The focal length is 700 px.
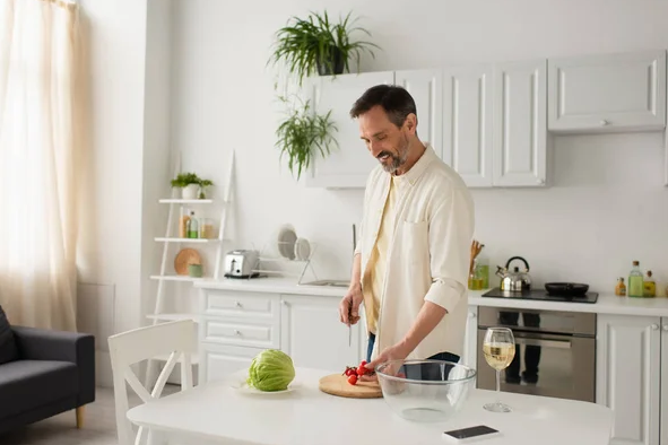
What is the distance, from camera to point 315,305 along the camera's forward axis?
4.10 metres

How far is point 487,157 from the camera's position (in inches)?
155

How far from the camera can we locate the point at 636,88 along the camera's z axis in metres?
3.62

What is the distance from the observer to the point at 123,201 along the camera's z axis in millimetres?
5090

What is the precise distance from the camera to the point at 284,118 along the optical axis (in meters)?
4.90

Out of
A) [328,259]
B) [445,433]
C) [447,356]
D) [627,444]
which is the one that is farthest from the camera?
[328,259]

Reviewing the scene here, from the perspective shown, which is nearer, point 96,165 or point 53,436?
point 53,436

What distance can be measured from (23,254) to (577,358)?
3.55m

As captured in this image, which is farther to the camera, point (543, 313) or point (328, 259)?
point (328, 259)

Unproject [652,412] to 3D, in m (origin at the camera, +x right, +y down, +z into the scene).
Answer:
(1.56, 0.93, 3.41)

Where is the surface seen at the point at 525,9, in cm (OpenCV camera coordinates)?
(116, -129, 423)

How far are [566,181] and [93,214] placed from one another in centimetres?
336

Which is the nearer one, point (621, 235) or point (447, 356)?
point (447, 356)

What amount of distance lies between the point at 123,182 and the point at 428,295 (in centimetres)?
356

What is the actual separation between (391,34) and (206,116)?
5.01ft

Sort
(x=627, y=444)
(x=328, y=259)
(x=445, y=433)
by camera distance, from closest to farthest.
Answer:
(x=445, y=433) → (x=627, y=444) → (x=328, y=259)

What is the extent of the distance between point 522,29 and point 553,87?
0.63m

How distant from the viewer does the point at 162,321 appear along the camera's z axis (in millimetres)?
5083

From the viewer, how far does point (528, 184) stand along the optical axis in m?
3.87

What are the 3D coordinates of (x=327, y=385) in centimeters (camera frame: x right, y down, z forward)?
(-2, 46, 198)

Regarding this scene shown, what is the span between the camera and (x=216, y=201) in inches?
202

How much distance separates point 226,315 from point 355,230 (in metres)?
1.01

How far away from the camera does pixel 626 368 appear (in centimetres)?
344
